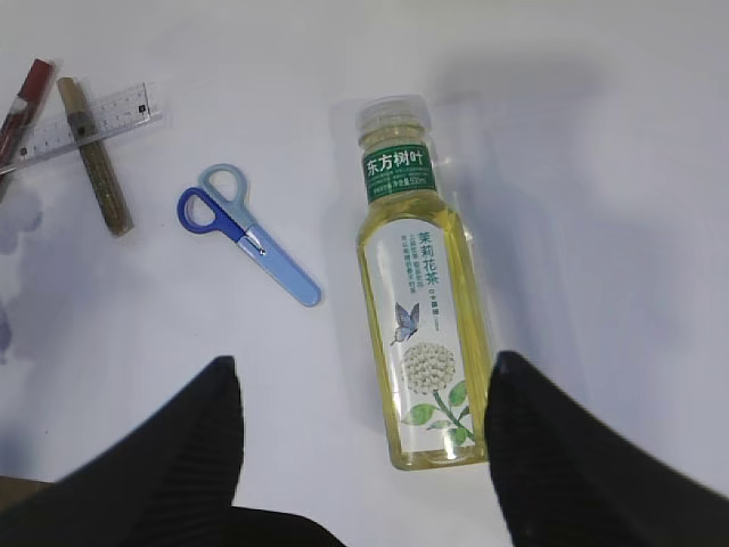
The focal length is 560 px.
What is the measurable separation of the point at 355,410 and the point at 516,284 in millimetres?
127

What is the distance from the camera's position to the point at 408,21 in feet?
1.234

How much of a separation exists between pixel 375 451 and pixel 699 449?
18.1cm

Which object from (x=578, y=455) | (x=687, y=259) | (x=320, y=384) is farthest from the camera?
(x=320, y=384)

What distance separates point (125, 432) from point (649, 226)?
36.1 centimetres

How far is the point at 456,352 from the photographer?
0.282 meters

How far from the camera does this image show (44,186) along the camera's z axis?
1.391 ft

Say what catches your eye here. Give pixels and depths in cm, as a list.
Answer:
- bottle (420, 323): 28.6 cm

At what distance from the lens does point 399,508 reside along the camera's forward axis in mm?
338

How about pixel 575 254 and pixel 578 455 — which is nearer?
pixel 578 455

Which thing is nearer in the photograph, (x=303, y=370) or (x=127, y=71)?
(x=303, y=370)

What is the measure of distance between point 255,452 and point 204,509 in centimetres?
28.5

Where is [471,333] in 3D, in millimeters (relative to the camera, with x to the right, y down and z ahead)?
(54, 42, 289)

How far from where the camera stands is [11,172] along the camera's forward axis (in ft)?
1.419

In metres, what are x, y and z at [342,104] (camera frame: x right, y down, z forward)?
(-0.017, -0.100, 0.379)

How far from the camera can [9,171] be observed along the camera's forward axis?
42.9cm

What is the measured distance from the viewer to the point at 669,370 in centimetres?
31.4

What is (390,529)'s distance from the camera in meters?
0.338
